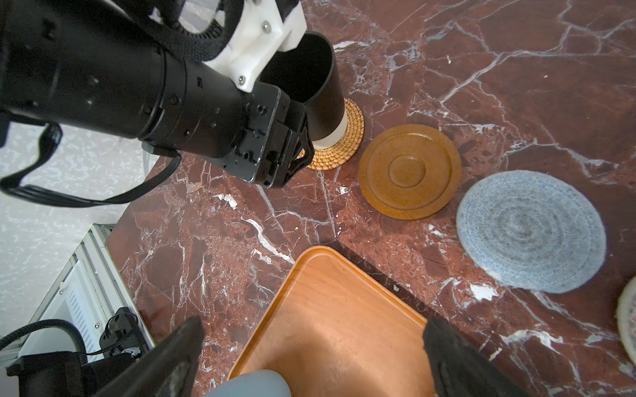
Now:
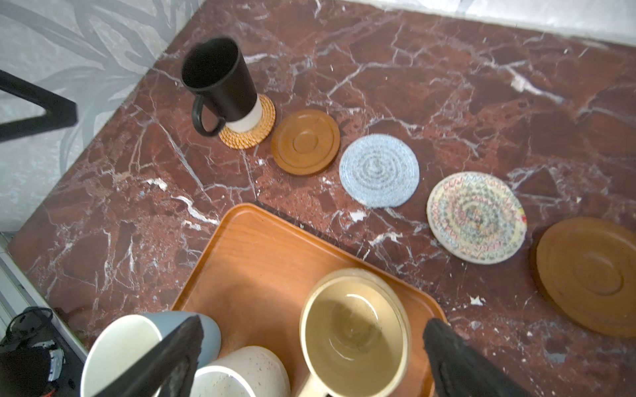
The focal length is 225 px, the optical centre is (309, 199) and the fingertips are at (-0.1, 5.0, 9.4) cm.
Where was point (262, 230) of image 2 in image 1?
[343, 283]
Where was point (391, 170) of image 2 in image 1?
[550, 234]
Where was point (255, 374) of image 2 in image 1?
out of view
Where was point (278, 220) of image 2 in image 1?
[364, 276]
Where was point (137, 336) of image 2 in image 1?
out of view
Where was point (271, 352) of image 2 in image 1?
out of view
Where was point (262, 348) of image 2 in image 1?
out of view
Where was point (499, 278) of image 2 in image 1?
out of view
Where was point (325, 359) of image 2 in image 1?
out of view
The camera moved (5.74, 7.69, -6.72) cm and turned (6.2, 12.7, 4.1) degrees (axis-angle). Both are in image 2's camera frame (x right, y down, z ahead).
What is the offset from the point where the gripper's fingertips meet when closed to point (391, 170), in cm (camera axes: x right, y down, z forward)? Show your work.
Match in image 1: (550, 234)
Lens distortion: small
With the camera's turn undone = (550, 234) rotated by (-6.2, -12.7, -4.1) degrees = (467, 238)
Disparity in x = 467 - 391 = 76 px
Pixels from centre = 467 - 309 = 158 px
Depth = (focal length * move right - pixels from centre * move ahead) / disparity = (225 * 5.74 - 158 * (-6.72)) / 76 = (1291.5 - (-1061.76)) / 76 = 2353.26 / 76 = 31.0 cm
Right of the camera: about 11.3 cm
Down from the camera: about -3.8 cm
From the fingertips = (right, down, depth) - fingertips = (11.3, -3.8, 31.0) - (-0.1, 5.0, 9.4) = (11.4, -8.8, 21.6) cm
Between the fingers? no
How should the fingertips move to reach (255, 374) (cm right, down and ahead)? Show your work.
Match in image 1: out of view, so can't triangulate
Depth by eye: about 19.6 cm
Right of the camera: about -4.7 cm
Down from the camera: about 14.3 cm
From the fingertips = (right, down, depth) - fingertips = (-4.7, 14.3, 19.6) - (-0.1, 5.0, 9.4) = (-4.6, 9.3, 10.2) cm
Between the fingers? no
